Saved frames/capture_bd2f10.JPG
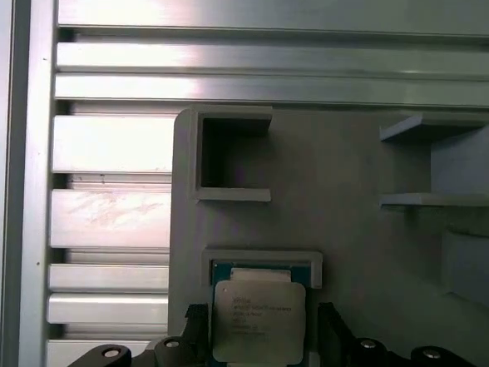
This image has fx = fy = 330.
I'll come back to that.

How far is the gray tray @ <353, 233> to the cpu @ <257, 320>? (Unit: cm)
Approx. 6.5 cm.
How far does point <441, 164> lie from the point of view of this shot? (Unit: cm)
Approx. 16.4 cm.
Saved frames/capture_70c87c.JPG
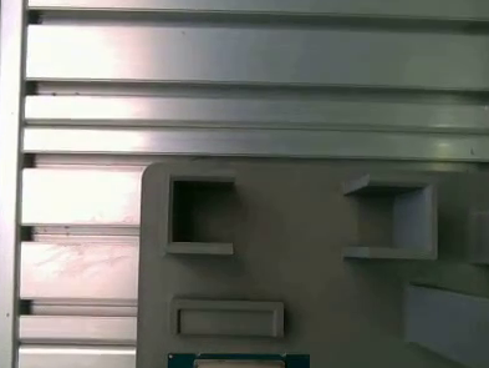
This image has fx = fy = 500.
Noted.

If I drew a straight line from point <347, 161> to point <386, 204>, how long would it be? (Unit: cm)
Approx. 3.2 cm.
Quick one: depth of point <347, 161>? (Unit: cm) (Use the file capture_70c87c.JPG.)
Approx. 28.0 cm.
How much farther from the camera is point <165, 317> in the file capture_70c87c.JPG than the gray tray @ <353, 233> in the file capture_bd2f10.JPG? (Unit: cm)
8.2 cm.
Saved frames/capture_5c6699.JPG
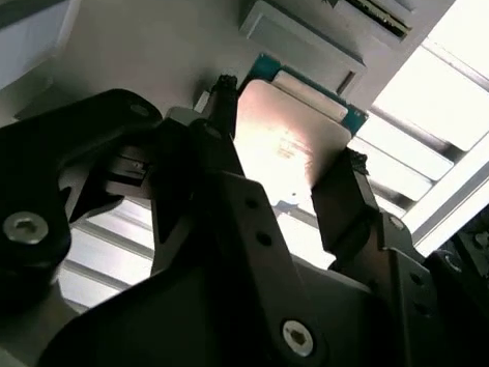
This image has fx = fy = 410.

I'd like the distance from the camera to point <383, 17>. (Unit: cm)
Approx. 15.5 cm.
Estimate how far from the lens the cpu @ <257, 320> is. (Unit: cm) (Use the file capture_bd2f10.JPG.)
Approx. 15.3 cm.
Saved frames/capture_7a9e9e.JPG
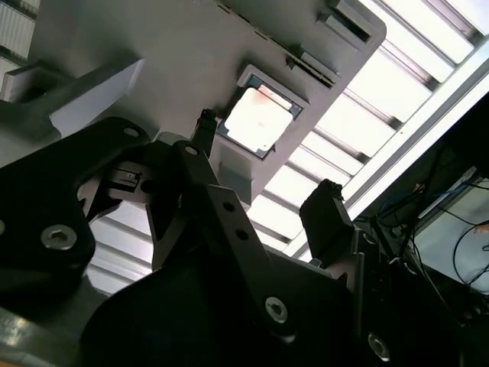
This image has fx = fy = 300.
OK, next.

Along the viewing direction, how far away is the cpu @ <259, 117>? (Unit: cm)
Approx. 23.6 cm.
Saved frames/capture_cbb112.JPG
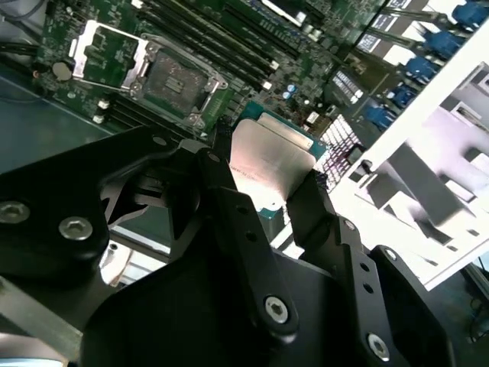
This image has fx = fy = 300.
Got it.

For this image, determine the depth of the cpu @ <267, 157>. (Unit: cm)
Approx. 14.5 cm.
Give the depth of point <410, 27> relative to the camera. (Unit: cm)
Approx. 31.7 cm.
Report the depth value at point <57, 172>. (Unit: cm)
Approx. 7.5 cm.
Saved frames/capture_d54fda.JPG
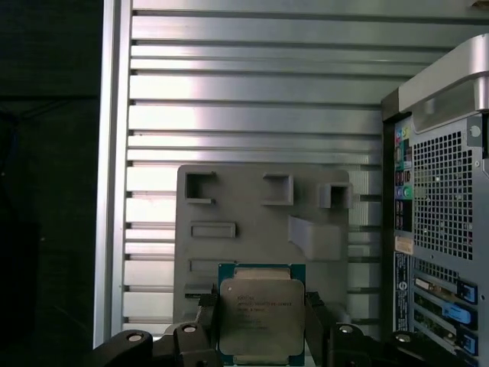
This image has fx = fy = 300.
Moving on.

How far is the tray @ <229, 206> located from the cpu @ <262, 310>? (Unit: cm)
Approx. 23.6 cm.
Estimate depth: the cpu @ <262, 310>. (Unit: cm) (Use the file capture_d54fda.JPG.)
Approx. 15.0 cm.
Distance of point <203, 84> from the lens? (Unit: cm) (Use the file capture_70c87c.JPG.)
Approx. 27.7 cm.
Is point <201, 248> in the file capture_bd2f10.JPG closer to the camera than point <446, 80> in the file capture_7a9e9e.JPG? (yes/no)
Yes.
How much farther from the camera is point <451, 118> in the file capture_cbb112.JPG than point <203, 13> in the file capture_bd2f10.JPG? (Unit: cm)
18.5 cm.
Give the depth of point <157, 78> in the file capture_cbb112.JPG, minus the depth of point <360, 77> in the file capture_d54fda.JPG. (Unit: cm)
-6.5 cm.
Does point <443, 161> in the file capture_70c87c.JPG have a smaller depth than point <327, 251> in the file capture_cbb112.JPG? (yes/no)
No.
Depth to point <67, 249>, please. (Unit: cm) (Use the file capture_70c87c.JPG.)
Approx. 26.0 cm.
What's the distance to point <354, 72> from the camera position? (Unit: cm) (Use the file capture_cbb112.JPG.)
Approx. 27.7 cm.
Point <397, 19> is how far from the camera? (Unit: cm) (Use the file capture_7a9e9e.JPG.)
Approx. 21.5 cm.
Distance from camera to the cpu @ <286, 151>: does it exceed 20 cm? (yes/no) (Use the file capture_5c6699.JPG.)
No.
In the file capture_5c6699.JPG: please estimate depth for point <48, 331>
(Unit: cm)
Approx. 6.3 cm.
